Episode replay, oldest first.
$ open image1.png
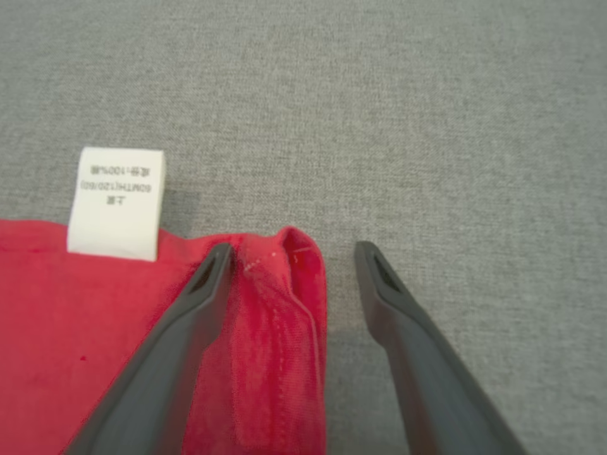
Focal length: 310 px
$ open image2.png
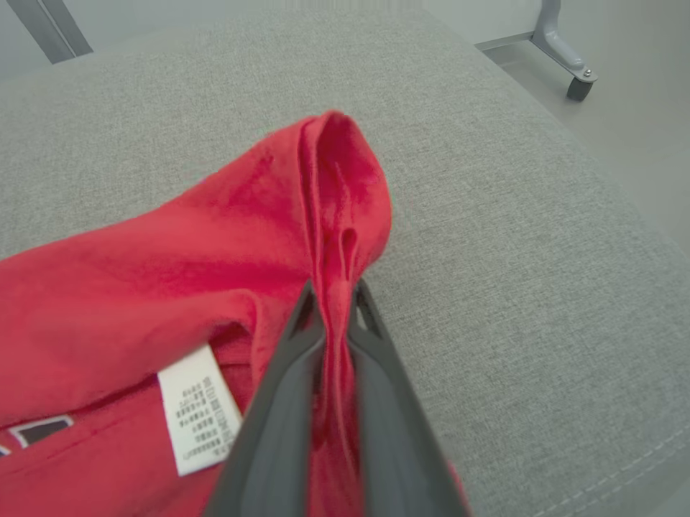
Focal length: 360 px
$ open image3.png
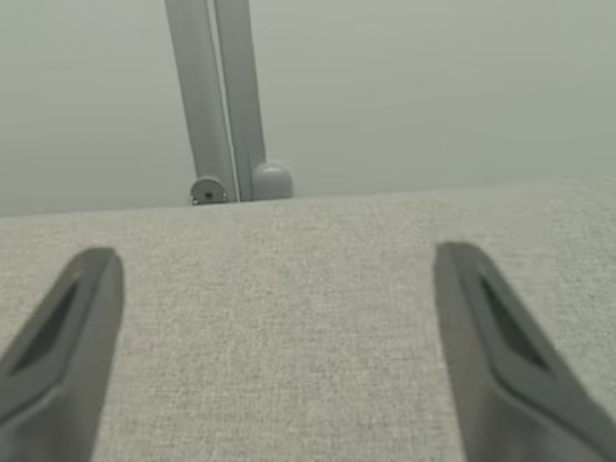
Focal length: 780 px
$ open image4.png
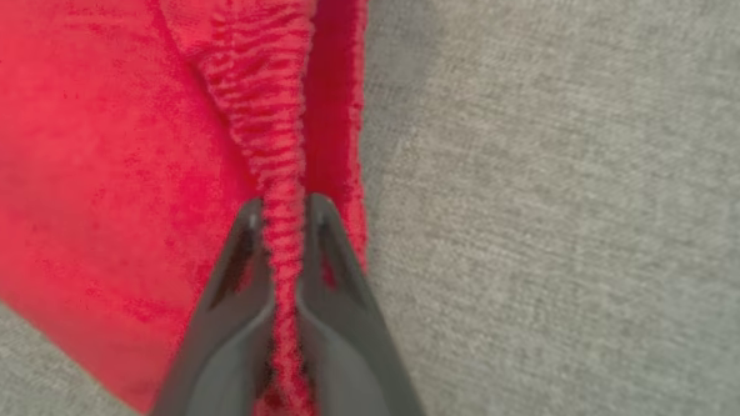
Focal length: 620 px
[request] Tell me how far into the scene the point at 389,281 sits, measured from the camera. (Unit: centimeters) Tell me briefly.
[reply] Somewhere near 12.0cm.
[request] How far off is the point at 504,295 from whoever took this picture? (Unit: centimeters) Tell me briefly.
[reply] Estimated at 11.7cm.
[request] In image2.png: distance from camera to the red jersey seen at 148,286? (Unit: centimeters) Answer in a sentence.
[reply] It's about 15.5cm away.
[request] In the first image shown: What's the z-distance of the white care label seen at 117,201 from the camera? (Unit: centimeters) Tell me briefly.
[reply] 8.7cm or so.
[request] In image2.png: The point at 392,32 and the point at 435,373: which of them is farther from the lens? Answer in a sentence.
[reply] The point at 392,32 is further.
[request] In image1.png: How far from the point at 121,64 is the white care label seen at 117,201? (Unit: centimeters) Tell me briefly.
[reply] About 9.0cm apart.
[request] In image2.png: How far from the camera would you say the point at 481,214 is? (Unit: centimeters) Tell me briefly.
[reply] Approximately 19.6cm.
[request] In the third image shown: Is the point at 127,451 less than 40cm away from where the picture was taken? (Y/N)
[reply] Y
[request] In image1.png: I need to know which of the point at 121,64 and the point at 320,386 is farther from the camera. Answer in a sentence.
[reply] The point at 121,64 sits farther back.
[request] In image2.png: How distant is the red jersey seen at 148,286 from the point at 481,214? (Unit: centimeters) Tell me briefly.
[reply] Straight line: 17.1cm.
